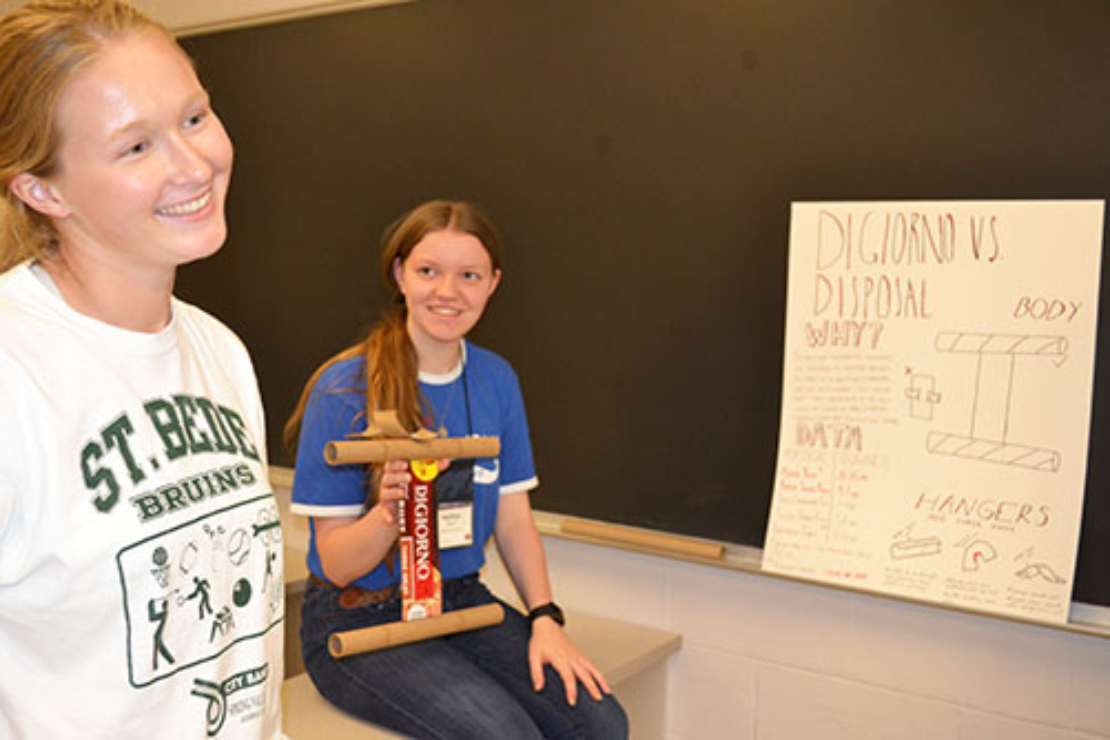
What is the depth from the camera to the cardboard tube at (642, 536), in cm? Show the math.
Edges: (559, 524), (725, 554)
True span across the line of sight ≈ 40.6 cm
Span in pixels = √((725 - 559)² + (554 - 524)²) = 169 px
Focal length ≈ 940 px
Depth = focal length · true span / span in pixels = 940 · 40.6 / 169 = 225.8 cm
